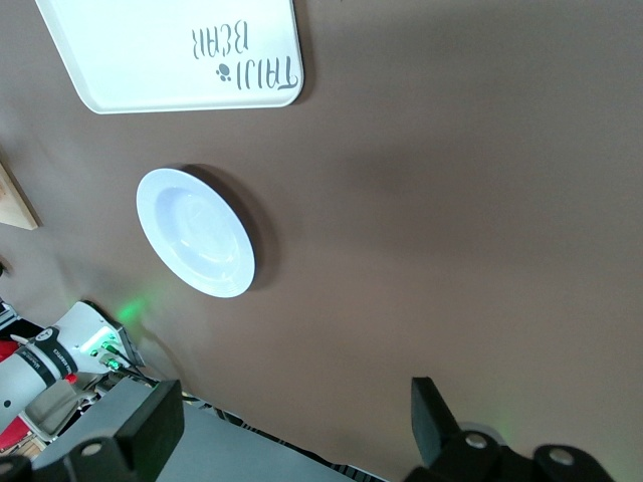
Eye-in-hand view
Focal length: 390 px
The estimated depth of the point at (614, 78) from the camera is 28 cm.
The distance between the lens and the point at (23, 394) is 85 cm.
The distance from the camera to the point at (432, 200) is 40 cm.
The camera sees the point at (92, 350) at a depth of 95 cm.
